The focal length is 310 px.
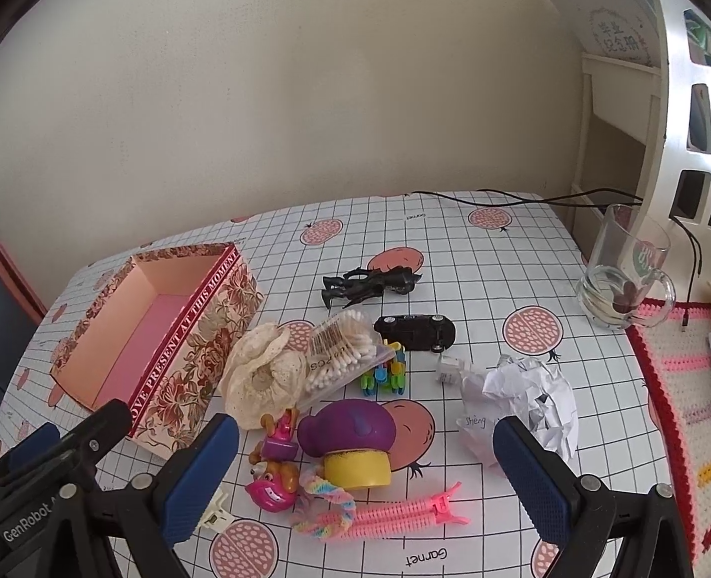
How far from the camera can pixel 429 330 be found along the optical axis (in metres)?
0.311

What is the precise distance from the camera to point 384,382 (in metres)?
0.278

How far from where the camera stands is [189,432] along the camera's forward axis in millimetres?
250

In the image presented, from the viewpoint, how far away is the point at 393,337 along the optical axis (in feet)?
1.029

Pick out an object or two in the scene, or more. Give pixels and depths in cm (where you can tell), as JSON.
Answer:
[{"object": "pink hair clip", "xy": [398, 516]}, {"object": "open floral box", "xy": [158, 334]}, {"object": "black toy car", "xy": [416, 331], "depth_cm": 31.2}, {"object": "black cable", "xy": [521, 201]}, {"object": "white shelf", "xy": [683, 124]}, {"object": "crocheted mat", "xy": [693, 424]}]

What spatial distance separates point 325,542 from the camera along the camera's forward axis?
178 mm

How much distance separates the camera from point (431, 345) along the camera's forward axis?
0.306m

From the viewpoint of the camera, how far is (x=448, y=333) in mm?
310
